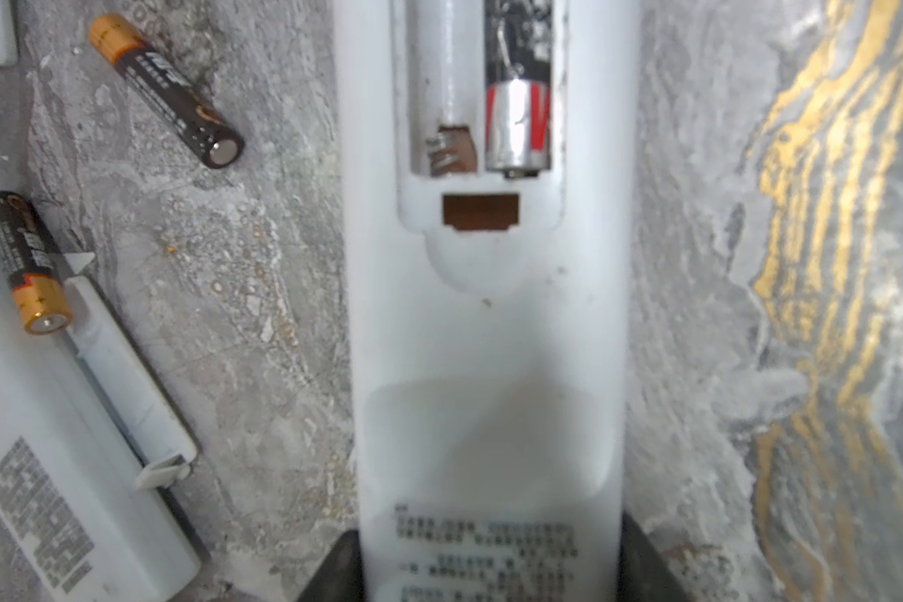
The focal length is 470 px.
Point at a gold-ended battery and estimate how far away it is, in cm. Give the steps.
Pixel: (210, 137)
Edges: (97, 18), (233, 161)
Size in the image = sqrt((233 - 97)^2 + (161 - 18)^2) = 197 px
Physical size ≈ 4.4 cm
Distance = focal length * physical size / size in the image = 470 * 4.4 / 197 = 10.5 cm
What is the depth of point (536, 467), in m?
0.076
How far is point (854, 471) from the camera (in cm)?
8.1
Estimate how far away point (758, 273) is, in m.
0.081
